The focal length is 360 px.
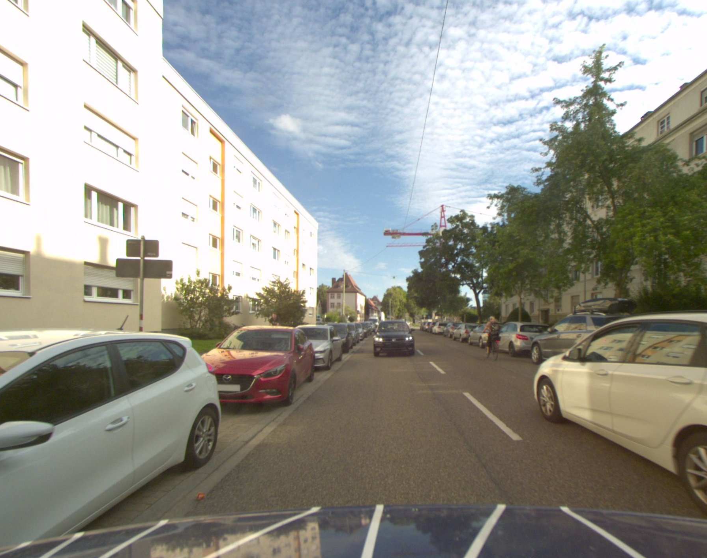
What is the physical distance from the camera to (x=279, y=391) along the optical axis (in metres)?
6.07

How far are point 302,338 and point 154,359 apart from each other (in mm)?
5750

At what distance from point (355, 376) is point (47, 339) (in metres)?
9.72

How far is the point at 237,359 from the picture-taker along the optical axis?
6725 millimetres

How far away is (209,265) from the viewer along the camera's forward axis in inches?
1042

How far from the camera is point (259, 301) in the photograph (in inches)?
1187

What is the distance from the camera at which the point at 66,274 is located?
41.7ft

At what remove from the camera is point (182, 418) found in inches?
136

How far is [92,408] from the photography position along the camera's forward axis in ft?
8.60

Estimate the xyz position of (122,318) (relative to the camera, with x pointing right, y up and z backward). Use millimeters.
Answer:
(-8985, -1620, -14795)

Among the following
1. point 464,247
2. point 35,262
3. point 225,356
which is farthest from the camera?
point 464,247

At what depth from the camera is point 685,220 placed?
36.3 feet

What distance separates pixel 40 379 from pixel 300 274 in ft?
145

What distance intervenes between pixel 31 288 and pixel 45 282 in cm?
47

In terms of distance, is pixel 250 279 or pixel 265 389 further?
pixel 250 279

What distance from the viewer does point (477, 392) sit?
7.62 meters

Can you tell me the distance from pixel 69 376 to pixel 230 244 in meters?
27.6

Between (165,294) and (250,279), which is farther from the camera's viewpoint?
(250,279)

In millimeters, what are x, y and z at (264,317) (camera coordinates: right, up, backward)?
(-6865, -3147, -28997)

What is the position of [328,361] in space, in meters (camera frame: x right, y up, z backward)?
(-0.74, -2.64, -11.24)

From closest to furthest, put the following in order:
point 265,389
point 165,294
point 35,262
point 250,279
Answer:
1. point 265,389
2. point 35,262
3. point 165,294
4. point 250,279

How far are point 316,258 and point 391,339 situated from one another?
128ft

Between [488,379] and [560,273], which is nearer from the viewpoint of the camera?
[488,379]
